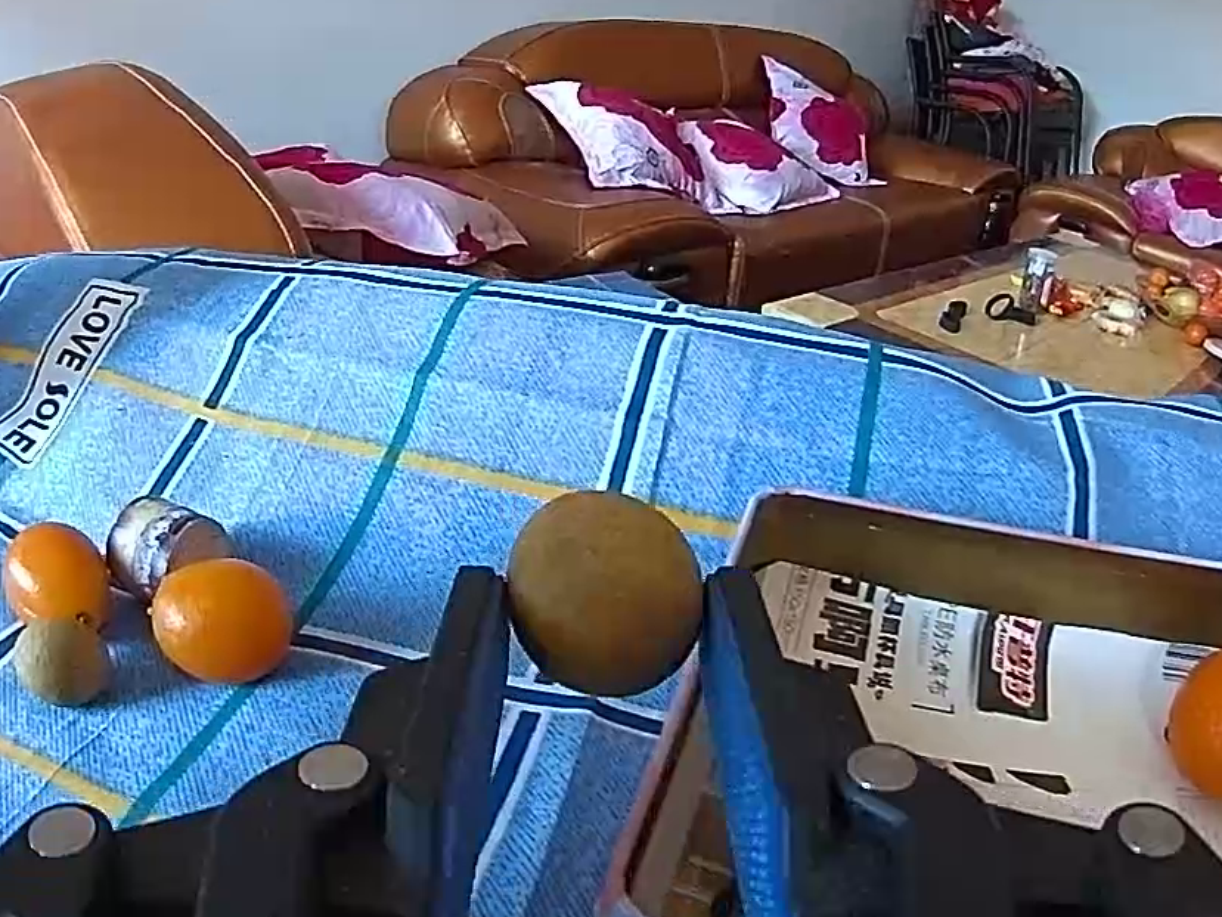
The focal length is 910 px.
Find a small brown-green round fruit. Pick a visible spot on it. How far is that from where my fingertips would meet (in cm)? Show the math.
Where the fingertips would meet: at (602, 608), depth ≈ 12.9 cm
Small brown-green round fruit: at (604, 578), depth ≈ 10.9 cm
Forward = object depth - fingertip depth = 10.9 - 12.9 = -2.0 cm
Right of the fingertips ≈ 0.0 cm
Down from the fingertips ≈ -1.0 cm
Distance = √(forward² + right² + down²) = √((-2.0)² + 0.0² + (-1.0)²) = 2.2 cm
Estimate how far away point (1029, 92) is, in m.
3.35
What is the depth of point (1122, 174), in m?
3.17
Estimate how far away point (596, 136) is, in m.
2.24
